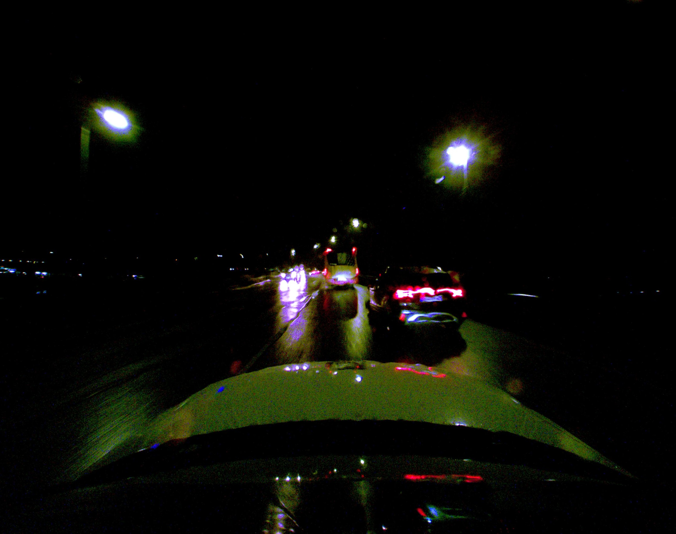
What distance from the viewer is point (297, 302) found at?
1167 centimetres

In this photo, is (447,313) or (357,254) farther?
(357,254)

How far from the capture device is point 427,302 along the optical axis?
5196 millimetres

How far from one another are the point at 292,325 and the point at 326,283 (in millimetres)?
11668

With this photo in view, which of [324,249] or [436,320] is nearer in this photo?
[436,320]

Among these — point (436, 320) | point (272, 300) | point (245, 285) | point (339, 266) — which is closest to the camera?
point (436, 320)

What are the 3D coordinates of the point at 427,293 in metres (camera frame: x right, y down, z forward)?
(1.76, 0.58, 5.24)

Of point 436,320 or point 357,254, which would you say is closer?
point 436,320

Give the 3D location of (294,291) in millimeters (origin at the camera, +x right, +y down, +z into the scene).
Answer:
(-3250, 1760, 17116)

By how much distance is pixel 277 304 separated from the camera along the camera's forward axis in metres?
11.2

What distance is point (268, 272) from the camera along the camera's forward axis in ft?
148

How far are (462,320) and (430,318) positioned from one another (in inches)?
29.9

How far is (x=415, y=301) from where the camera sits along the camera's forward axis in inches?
203

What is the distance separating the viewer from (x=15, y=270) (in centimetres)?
1549

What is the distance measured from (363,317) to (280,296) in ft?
26.2

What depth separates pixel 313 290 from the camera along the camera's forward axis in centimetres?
1814

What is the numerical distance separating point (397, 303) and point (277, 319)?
4193 millimetres

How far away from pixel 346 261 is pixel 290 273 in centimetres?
1833

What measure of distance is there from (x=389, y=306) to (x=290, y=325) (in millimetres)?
2765

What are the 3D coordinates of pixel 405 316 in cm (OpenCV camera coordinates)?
(128, 104, 517)

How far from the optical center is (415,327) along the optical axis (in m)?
5.06

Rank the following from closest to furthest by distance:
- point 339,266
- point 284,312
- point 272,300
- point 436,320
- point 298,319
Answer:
1. point 436,320
2. point 298,319
3. point 284,312
4. point 272,300
5. point 339,266

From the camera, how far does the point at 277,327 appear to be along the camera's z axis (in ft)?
22.1
